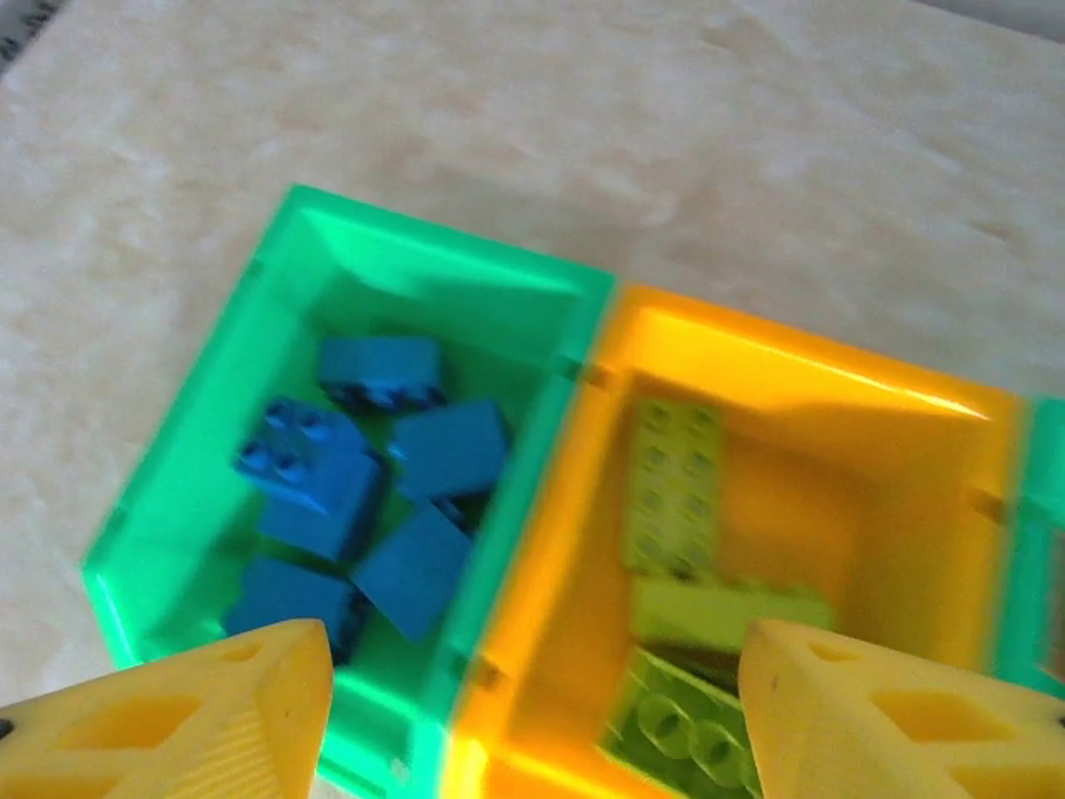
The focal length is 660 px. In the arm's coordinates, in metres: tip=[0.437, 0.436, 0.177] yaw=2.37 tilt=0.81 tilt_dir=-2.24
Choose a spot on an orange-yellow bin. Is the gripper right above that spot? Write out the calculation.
Orange-yellow bin: at (782, 342)
Going straight down, the gripper lands at: (580, 649)
Error right in the image ~ 0.066 m
Error up in the image ~ 0.086 m
Image right, in the arm's axes = (cos(yaw), sin(yaw)) = (cos(2.37), sin(2.37)) = (-0.717, 0.697)
Image up, in the arm's axes = (-sin(yaw), cos(yaw)) = (-0.697, -0.717)
Move = error right * image right + error up * image up = 0.066 * (-0.717, 0.697) + 0.086 * (-0.697, -0.717) = (-0.107, -0.016) m
Goal = tip + move = (0.437, 0.436) + (-0.107, -0.016) = (0.330, 0.420) m
Length of the move = sqrt((-0.107)**2 + (-0.016)**2) = 0.108 m
Lined up (within 0.02 m)? 0.108 >= 0.02, so no
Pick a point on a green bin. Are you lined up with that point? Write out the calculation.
Green bin: at (448, 250)
Going straight down, the gripper lands at: (580, 649)
Error right in the image ~ -0.036 m
Error up in the image ~ 0.123 m
Image right, in the arm's axes = (cos(yaw), sin(yaw)) = (cos(2.37), sin(2.37)) = (-0.717, 0.697)
Image up, in the arm's axes = (-sin(yaw), cos(yaw)) = (-0.697, -0.717)
Move = error right * image right + error up * image up = -0.036 * (-0.717, 0.697) + 0.123 * (-0.697, -0.717) = (-0.060, -0.113) m
Goal = tip + move = (0.437, 0.436) + (-0.060, -0.113) = (0.377, 0.323) m
Length of the move = sqrt((-0.060)**2 + (-0.113)**2) = 0.128 m
Lined up (within 0.02 m)? 0.128 >= 0.02, so no
